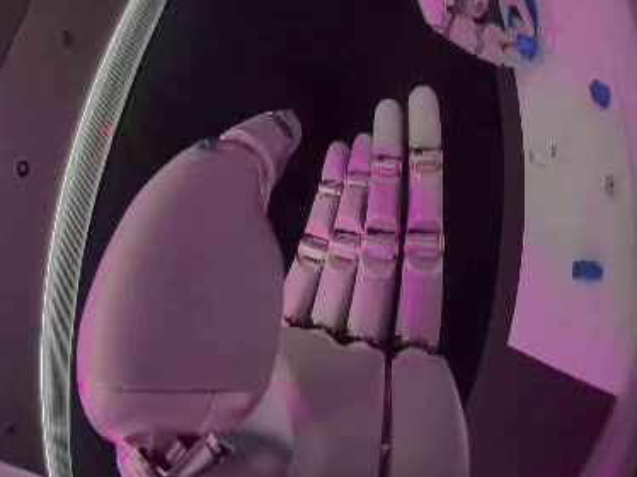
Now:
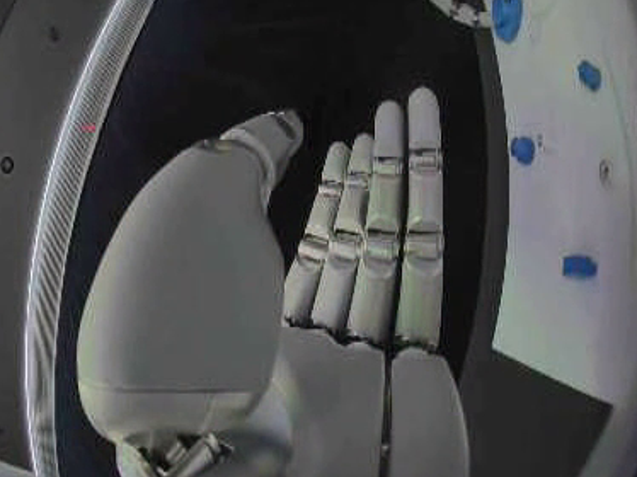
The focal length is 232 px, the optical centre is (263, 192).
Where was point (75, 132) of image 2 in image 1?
[89, 135]
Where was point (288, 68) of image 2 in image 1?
[303, 71]
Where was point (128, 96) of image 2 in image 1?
[142, 99]
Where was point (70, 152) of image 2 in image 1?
[84, 155]
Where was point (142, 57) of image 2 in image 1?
[154, 60]
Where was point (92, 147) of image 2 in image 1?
[106, 150]
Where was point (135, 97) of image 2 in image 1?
[149, 100]
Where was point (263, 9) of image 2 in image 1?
[275, 11]
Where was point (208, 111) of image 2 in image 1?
[223, 114]
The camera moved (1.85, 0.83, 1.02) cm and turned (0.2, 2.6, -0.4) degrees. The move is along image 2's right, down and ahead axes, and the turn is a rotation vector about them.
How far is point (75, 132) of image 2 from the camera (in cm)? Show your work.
Match in image 1: (89, 135)
Lens distortion: too large to triangulate
Depth ≈ 101.2 cm
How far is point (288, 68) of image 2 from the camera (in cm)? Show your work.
Match in image 1: (303, 71)
Lens distortion: too large to triangulate
Depth ≈ 72.0 cm
